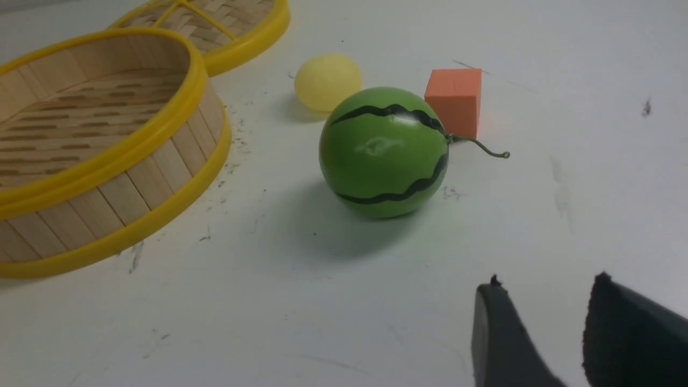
Operator: Which of the spot at pixel (352,232) and the spot at pixel (160,94) is the camera farther from?
Robot: Of the spot at pixel (352,232) and the spot at pixel (160,94), the one with the larger depth is the spot at pixel (160,94).
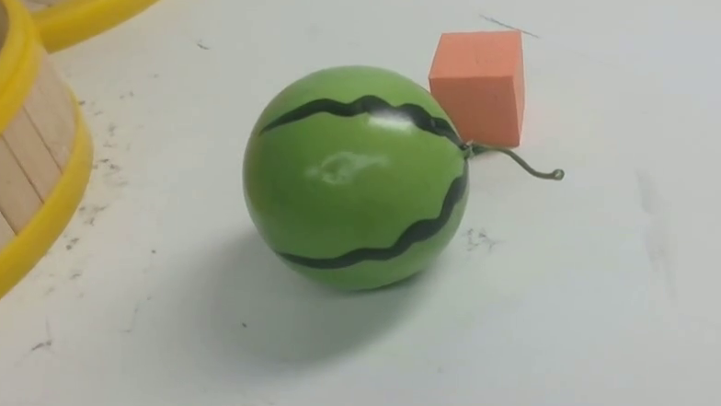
Operator: Which of the spot at pixel (414,252) and the spot at pixel (189,193) is the camera farther from?
Robot: Of the spot at pixel (414,252) and the spot at pixel (189,193), the one with the larger depth is the spot at pixel (189,193).
